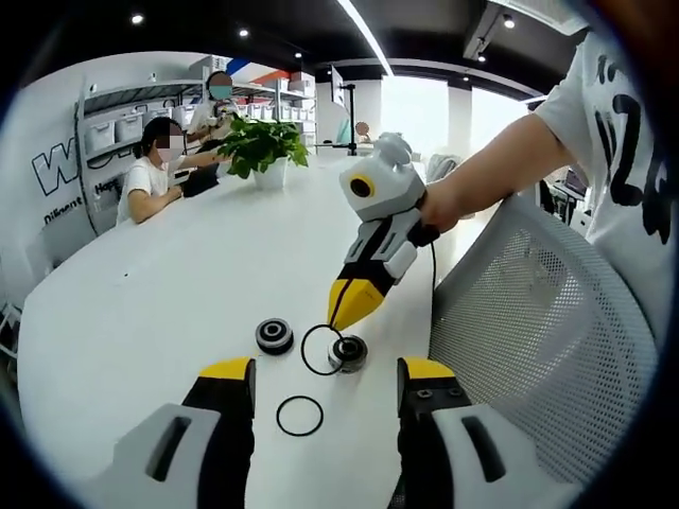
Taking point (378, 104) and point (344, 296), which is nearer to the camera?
point (344, 296)

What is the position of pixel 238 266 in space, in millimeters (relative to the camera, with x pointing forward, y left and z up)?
(378, 177, -15)

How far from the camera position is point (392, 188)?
19.8 centimetres

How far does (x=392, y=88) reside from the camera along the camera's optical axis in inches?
154.51

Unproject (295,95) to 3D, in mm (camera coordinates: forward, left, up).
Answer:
(3171, 723, 2879)

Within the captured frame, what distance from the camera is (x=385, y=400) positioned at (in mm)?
183

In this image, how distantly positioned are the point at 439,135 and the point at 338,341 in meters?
5.320

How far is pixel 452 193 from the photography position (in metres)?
0.237

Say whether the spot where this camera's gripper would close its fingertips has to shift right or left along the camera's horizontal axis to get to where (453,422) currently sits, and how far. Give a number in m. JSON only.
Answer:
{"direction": "right", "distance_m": 0.033}

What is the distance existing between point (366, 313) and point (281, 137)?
78.2 centimetres

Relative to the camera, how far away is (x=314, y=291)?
0.325 meters

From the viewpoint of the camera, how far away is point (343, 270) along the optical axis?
0.730ft

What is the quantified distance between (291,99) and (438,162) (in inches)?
151.94

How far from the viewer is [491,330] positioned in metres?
0.194

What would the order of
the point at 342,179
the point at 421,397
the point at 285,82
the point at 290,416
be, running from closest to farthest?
the point at 421,397
the point at 290,416
the point at 342,179
the point at 285,82

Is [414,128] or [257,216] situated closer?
[257,216]

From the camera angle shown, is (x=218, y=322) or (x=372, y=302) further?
(x=218, y=322)

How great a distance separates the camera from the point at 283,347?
0.742ft

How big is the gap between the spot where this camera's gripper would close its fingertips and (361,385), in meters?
0.110

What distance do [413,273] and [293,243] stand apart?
0.790 ft

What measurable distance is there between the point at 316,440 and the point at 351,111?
2.221 metres

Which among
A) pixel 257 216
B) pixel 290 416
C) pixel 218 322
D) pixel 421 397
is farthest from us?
pixel 257 216

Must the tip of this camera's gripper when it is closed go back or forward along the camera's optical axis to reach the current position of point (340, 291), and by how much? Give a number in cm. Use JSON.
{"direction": "forward", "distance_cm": 8.5}

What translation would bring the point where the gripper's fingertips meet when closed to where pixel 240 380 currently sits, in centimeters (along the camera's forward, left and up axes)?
(-3.4, 4.6, 0.5)

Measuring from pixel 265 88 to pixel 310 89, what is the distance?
1377 millimetres

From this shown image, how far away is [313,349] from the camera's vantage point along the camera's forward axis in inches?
9.36

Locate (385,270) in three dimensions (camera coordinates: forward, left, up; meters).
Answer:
(0.185, -0.041, -0.010)
